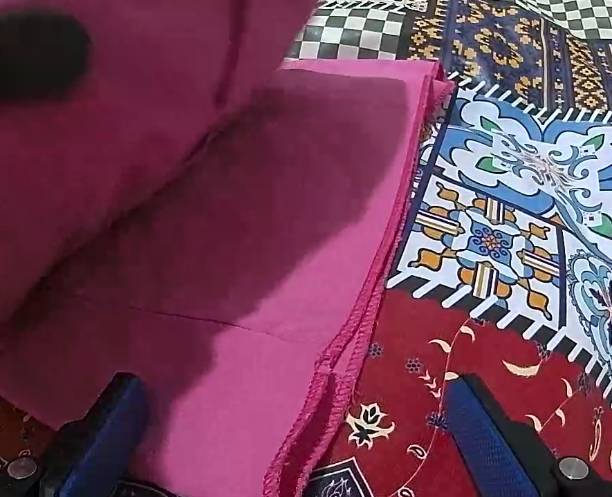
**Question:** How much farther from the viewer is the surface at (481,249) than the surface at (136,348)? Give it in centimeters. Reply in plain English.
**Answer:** The surface at (481,249) sits deeper in the scene than the surface at (136,348), by 3.5 cm.

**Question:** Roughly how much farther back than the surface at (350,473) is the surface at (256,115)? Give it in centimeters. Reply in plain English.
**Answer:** Behind the surface at (350,473), at a greater camera distance, sits the surface at (256,115), by 9.1 cm.

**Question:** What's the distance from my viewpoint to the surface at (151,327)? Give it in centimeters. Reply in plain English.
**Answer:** The surface at (151,327) lies at roughly 12.4 cm from the camera.

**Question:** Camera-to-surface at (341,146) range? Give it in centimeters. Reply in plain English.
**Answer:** Along the camera's viewing axis, the surface at (341,146) is 17.4 cm out.

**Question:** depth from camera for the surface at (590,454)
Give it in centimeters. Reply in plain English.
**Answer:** Seen from the camera, the surface at (590,454) lies at a depth of 11.3 cm.

